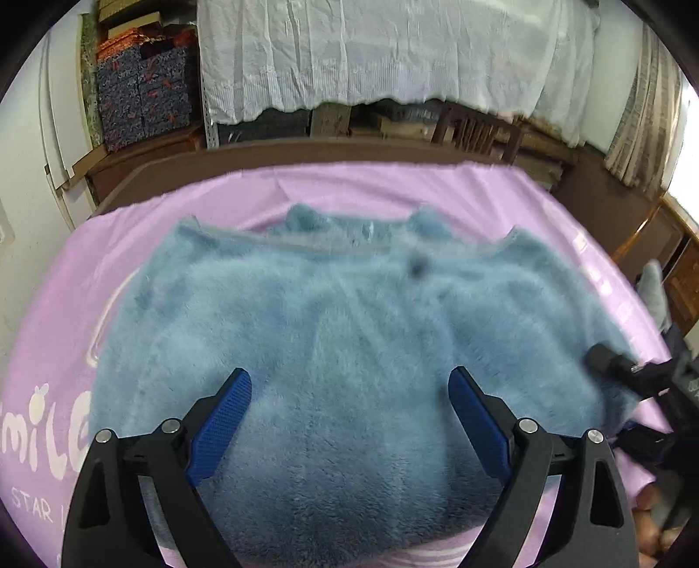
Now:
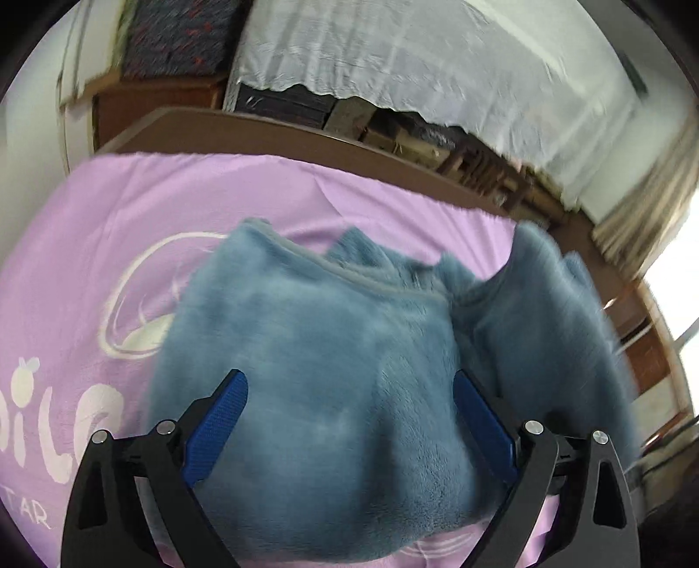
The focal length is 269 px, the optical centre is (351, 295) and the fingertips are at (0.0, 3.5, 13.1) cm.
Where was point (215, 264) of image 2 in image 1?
[148, 263]
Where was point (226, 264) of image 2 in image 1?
[156, 261]
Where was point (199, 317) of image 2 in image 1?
[133, 309]
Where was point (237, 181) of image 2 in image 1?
[200, 203]
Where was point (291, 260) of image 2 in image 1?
[219, 243]
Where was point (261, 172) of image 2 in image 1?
[225, 189]
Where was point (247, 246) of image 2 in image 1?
[176, 241]
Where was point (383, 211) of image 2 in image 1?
[347, 187]
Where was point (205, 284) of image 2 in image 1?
[139, 282]
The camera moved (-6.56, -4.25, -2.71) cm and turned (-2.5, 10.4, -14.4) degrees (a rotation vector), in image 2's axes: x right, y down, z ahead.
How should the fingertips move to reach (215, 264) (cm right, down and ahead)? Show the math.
Same point in image 1: (148, 263)
Lens distortion: too large to triangulate
Depth by eye ≈ 14.8 cm
Right of the camera ≈ -8.3 cm
Down from the camera ≈ -1.9 cm
From the fingertips = (right, down, depth) - fingertips = (-8.3, -1.9, 14.8) - (0.0, 3.5, 13.1) = (-8.3, -5.4, 1.7) cm
If I closed now, would that point be between the fingertips? no
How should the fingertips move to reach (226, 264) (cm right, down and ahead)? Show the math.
Same point in image 1: (156, 261)
Lens distortion: too large to triangulate
Depth by eye ≈ 15.1 cm
Right of the camera ≈ -7.7 cm
Down from the camera ≈ -1.9 cm
From the fingertips = (right, down, depth) - fingertips = (-7.7, -1.9, 15.1) - (0.0, 3.5, 13.1) = (-7.7, -5.4, 2.0) cm
If I closed now, would that point be between the fingertips? no
